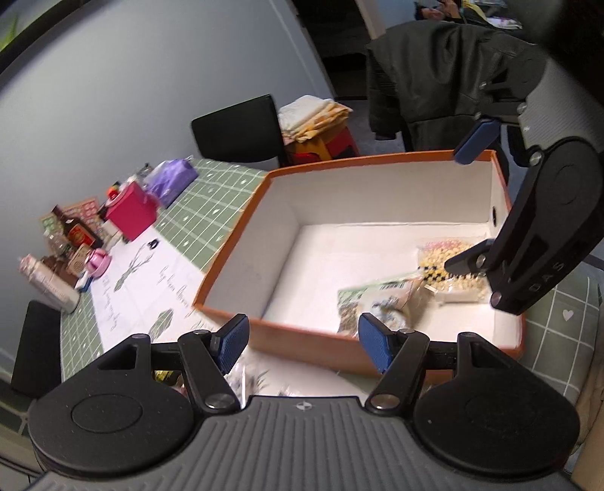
distance camera to point (456, 250) (metres): 0.282
larger camera distance point (321, 317) or point (127, 53): point (127, 53)
distance camera to point (224, 81) (metres): 1.012
range to point (334, 405) (metres): 0.060
depth order point (282, 218) vs point (106, 291) - farther: point (106, 291)
